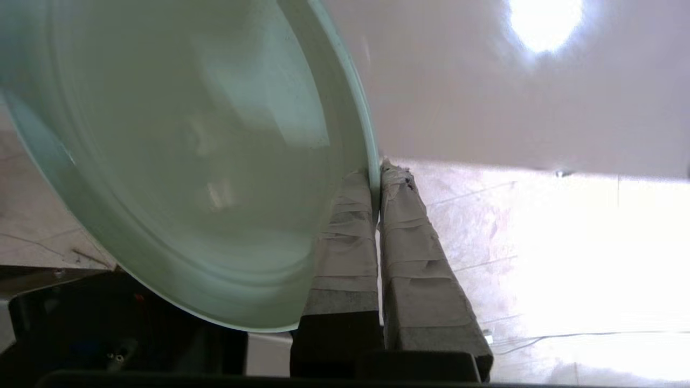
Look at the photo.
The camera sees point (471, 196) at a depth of 123.9cm.
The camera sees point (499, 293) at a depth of 147.1cm.
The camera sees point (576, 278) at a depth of 139.6cm.
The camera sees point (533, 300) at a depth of 147.9cm.
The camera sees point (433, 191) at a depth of 123.4cm.
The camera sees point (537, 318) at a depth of 152.3cm.
